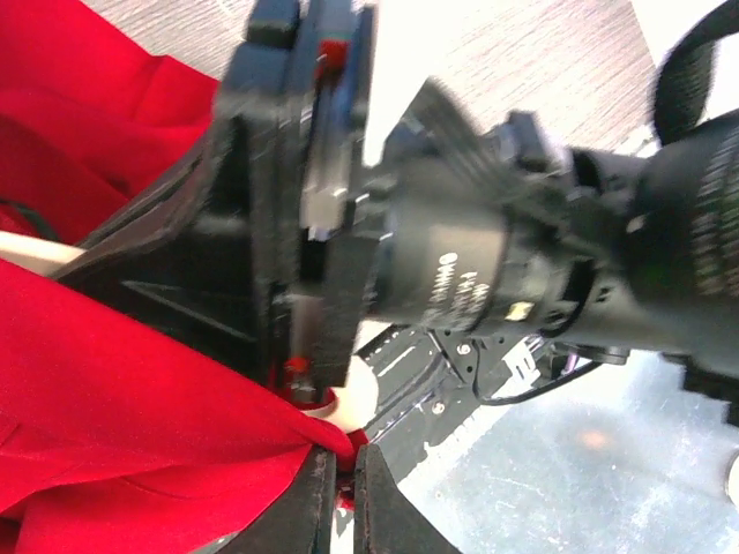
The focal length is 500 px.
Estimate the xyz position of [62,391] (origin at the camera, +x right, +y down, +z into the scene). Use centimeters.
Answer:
(-8.4, 3.2, 13.3)

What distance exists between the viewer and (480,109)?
0.416 metres

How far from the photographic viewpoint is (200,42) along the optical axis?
1.043 feet

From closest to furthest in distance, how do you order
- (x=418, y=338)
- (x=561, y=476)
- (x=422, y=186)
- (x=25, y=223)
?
(x=422, y=186), (x=25, y=223), (x=418, y=338), (x=561, y=476)

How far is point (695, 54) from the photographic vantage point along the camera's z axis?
0.107m

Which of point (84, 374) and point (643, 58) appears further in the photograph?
point (643, 58)

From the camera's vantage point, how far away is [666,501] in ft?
2.140

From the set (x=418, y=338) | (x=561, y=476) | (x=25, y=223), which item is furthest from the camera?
(x=561, y=476)

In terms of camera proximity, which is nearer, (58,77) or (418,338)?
(58,77)

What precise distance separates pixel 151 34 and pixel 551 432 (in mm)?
514

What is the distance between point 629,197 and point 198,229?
10.6cm

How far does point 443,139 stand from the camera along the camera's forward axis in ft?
0.380

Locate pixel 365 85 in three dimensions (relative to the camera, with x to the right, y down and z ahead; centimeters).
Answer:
(-0.1, -3.3, 8.7)

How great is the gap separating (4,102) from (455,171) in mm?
275

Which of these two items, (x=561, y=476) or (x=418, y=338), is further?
(x=561, y=476)

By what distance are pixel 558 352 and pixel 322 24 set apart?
47.9 cm

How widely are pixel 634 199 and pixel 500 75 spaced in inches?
13.00

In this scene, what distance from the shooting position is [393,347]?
430 mm

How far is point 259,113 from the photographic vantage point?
0.297ft

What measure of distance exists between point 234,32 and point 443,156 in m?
0.267

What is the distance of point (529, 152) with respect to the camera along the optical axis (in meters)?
0.122

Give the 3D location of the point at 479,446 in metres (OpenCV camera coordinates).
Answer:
(0.109, 0.168, 0.498)

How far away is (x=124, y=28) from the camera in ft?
0.981
